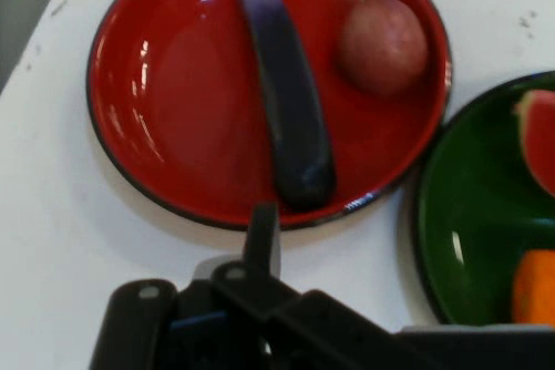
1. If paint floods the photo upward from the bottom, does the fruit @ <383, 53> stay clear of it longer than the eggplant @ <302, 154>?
yes
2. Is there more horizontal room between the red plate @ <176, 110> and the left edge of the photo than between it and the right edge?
no
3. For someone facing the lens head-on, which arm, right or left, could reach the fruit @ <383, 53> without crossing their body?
left
